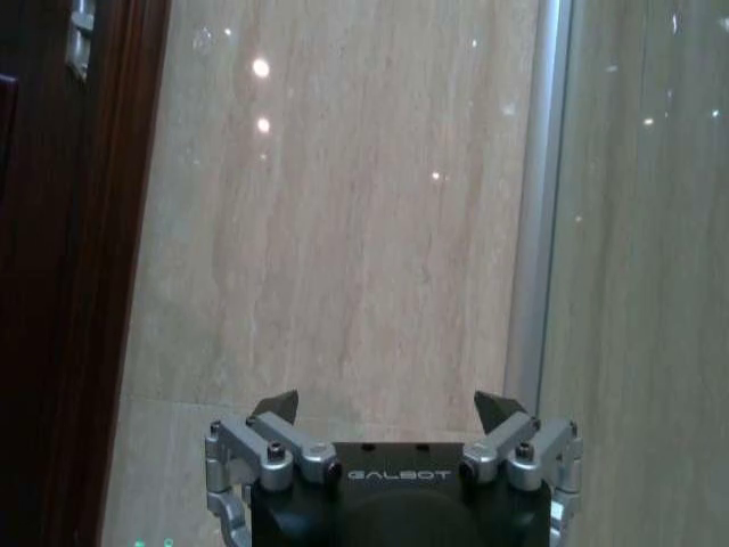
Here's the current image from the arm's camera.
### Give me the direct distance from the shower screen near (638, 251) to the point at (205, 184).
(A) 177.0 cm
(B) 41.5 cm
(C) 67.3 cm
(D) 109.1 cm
C

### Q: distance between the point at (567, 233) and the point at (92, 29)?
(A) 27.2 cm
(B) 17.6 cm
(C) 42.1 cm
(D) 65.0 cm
D

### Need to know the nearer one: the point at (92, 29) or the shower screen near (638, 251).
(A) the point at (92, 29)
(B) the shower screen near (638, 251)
A

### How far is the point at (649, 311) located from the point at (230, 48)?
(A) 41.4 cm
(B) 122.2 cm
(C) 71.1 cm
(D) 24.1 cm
C

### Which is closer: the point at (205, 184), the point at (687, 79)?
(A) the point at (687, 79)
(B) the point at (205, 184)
B

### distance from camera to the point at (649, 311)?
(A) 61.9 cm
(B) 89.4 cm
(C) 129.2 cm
A

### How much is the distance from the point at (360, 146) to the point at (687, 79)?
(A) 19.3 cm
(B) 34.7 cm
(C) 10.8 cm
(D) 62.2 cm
D

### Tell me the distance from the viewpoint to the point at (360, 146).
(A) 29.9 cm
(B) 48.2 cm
B

